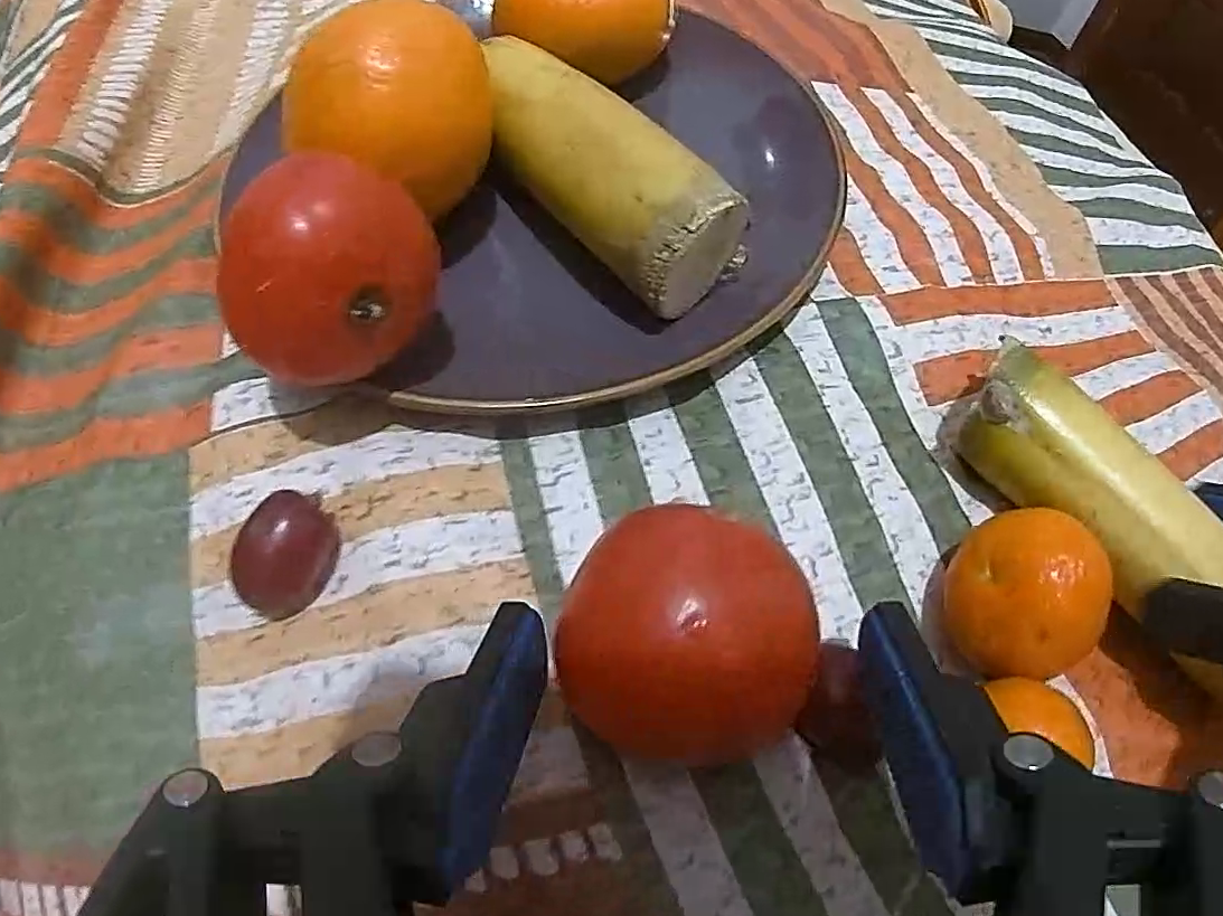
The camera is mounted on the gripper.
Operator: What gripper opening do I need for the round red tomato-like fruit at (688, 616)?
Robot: 4.2 centimeters
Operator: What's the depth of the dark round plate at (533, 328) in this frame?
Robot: 16.4 centimeters
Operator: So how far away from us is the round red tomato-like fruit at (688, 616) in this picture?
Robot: 10.2 centimeters
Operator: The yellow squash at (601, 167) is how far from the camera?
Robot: 15.4 centimeters
